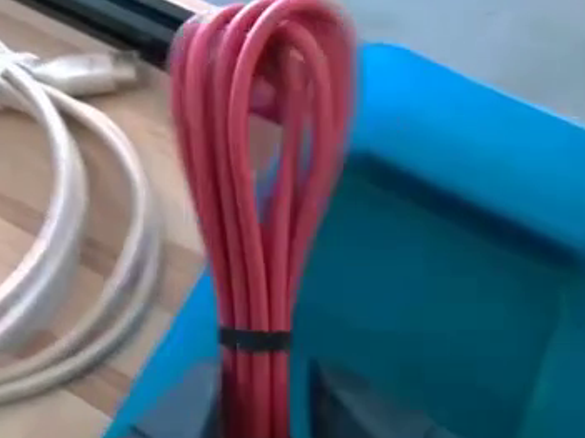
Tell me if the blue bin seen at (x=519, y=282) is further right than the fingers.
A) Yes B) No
A) Yes
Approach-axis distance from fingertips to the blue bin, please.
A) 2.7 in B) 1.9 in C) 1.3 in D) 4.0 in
D) 4.0 in
